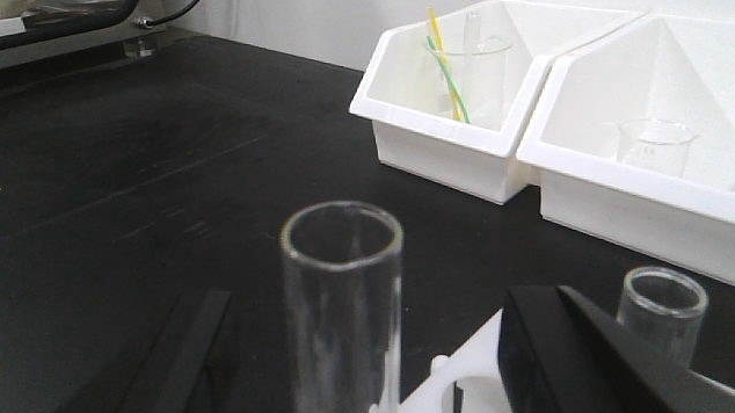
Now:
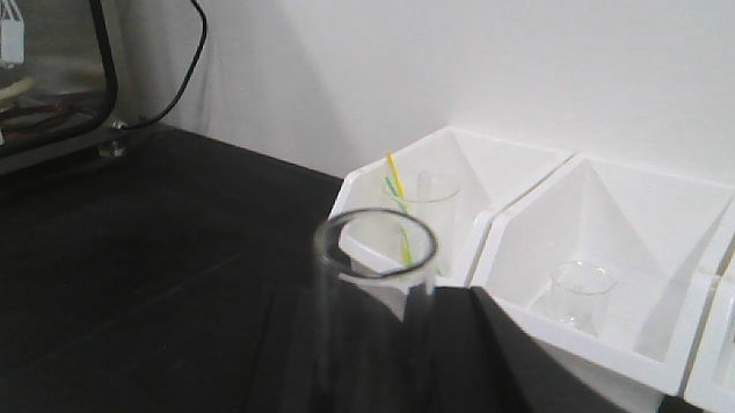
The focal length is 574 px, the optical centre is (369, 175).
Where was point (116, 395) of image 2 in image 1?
[130, 252]
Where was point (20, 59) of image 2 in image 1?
out of view
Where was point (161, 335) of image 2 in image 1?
[181, 204]
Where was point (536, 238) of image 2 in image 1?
[602, 90]
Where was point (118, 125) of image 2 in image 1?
[143, 21]
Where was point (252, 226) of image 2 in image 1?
[281, 115]
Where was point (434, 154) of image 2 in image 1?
[481, 23]
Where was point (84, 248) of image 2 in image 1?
[105, 132]
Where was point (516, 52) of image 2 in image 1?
out of view
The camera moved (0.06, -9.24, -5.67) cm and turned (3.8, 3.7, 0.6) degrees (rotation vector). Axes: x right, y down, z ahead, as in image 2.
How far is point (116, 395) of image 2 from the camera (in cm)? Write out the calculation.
Match in image 1: (130, 252)
Lens distortion: small
With the camera's turn undone = (130, 252) rotated by (-3.8, -3.7, -0.6) degrees = (83, 297)
Shift in y = 297 − 395 = -98 px
Pixels from centre = 297 − 175 = 122 px
Depth = (focal length × move down − pixels from centre × move ahead) ÷ shift = (574 × (-9.24) − 122 × (-5.67)) ÷ (-98) = (-5303.76 − (-691.74)) ÷ (-98) = -4612.02 ÷ (-98) = 47.1 cm
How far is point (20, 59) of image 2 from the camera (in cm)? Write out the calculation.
Match in image 1: out of view, so can't triangulate
Estimated depth ≈ 80.4 cm
